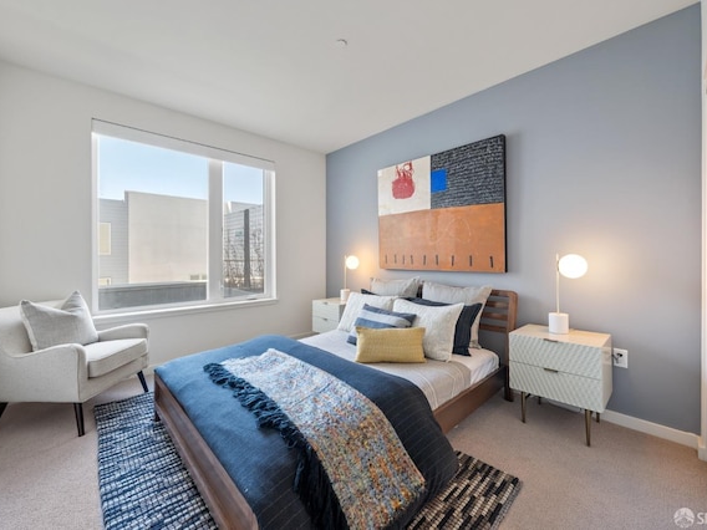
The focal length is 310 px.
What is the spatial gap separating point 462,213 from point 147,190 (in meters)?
3.23

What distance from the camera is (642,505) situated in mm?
1444

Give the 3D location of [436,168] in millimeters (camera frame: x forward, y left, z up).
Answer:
(3089, -845, 984)

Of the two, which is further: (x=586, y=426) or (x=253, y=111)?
(x=253, y=111)

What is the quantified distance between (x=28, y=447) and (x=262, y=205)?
116 inches

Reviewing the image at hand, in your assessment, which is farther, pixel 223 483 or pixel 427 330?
pixel 427 330

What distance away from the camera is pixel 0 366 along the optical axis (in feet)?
6.89

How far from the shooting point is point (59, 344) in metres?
2.30

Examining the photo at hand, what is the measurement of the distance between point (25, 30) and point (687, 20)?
169 inches

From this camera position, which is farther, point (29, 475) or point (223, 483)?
point (29, 475)

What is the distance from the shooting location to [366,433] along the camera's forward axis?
1325mm

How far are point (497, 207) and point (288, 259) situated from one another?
105 inches

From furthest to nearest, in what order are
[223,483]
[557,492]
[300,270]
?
[300,270] → [557,492] → [223,483]

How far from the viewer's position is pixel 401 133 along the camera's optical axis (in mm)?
3495

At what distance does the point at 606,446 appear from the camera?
6.27 feet

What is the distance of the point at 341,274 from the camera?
4329mm

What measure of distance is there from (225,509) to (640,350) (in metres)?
2.64

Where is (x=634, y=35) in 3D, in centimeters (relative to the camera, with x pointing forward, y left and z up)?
(203, -190, 156)

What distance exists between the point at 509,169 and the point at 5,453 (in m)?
4.06

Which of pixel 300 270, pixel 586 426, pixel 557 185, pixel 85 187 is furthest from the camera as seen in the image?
pixel 300 270

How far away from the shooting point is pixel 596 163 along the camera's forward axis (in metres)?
2.20

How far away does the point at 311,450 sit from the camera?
3.82 feet

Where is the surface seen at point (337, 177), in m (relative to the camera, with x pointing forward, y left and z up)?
(4.34, 0.21, 1.25)
